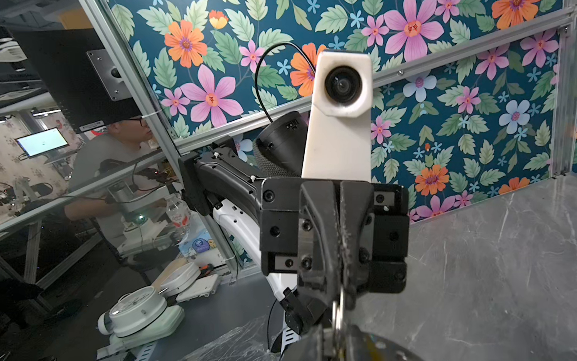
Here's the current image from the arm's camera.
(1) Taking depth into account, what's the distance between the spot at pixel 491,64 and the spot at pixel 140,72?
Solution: 85.0 centimetres
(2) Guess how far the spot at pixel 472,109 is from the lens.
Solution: 64.0 centimetres
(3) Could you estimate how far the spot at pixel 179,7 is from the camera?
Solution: 61.8 centimetres
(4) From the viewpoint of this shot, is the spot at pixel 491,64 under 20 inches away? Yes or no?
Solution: no
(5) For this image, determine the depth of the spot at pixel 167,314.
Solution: 70.7 centimetres
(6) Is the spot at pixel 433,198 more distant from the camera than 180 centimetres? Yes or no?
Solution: no
